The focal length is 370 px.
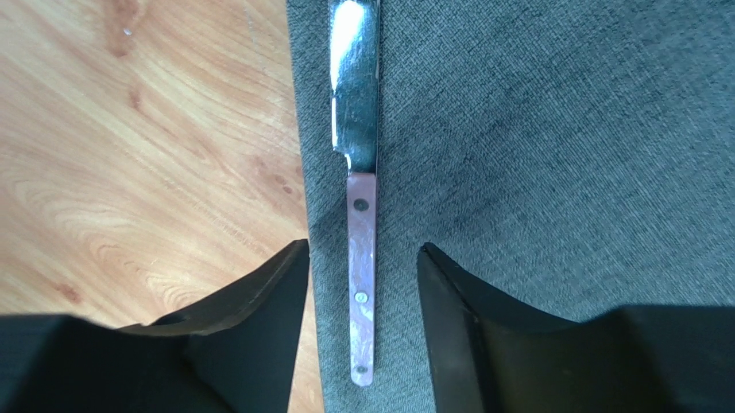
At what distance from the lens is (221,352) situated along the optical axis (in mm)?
60

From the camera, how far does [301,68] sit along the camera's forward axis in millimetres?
136

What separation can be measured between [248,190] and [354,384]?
121 mm

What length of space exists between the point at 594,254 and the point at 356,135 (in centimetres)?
10.5

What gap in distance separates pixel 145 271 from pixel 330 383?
0.392ft

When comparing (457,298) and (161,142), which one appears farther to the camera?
(161,142)

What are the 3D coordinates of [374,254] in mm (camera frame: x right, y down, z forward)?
(5, 21, 161)

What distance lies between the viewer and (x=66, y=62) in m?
0.16

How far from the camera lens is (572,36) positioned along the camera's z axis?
0.12 m

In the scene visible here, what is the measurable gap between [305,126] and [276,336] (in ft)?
0.27

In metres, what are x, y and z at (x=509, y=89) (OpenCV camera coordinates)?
(0.050, -0.040, 0.127)

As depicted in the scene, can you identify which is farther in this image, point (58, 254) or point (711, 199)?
point (58, 254)

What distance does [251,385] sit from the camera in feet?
0.25

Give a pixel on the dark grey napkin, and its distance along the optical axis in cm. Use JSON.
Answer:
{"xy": [561, 155], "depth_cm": 13.3}

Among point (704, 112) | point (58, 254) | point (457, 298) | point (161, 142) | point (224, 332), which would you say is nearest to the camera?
point (224, 332)

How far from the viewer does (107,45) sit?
149mm

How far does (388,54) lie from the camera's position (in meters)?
0.13

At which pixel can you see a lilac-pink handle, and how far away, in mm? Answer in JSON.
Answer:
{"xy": [362, 249], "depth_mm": 160}

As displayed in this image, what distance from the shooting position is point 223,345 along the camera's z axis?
6.1 cm
